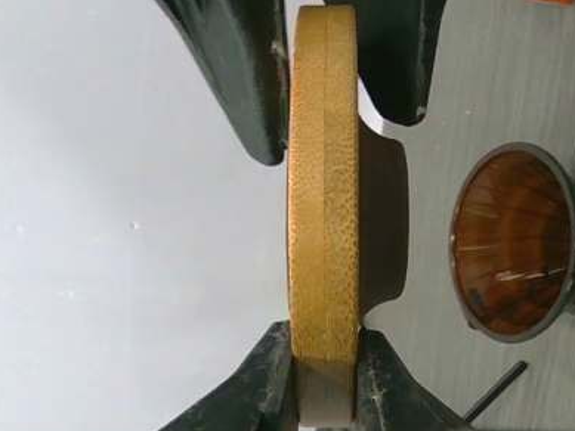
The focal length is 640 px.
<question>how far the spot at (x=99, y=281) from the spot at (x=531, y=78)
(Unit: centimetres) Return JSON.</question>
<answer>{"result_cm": 42.5}</answer>
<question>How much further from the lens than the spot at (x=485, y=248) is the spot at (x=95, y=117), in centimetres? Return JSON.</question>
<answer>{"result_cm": 22.2}</answer>
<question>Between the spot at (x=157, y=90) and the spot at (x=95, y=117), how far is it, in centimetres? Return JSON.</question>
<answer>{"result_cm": 6.1}</answer>
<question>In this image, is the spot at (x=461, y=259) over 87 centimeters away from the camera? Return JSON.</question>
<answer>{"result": false}</answer>
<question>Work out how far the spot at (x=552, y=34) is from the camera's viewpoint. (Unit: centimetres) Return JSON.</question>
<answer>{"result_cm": 42.5}</answer>
